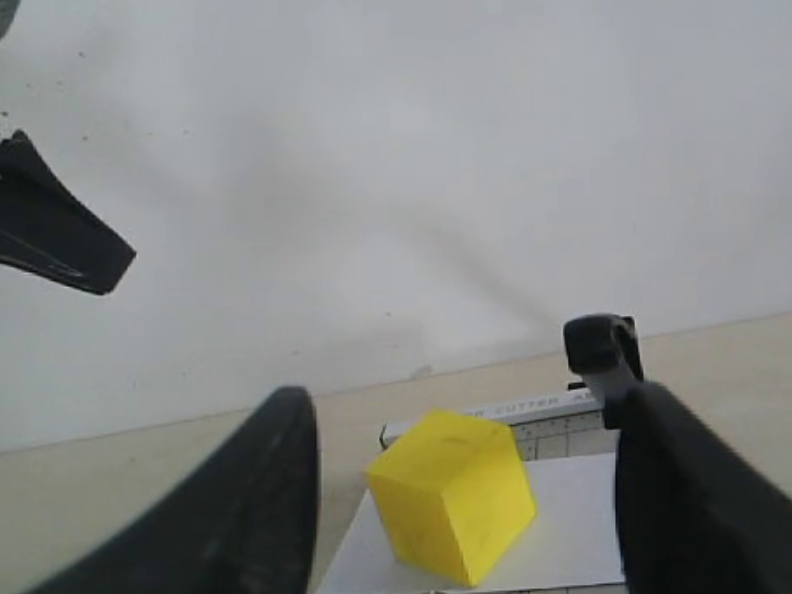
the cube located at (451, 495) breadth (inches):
3
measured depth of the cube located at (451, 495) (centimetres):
44
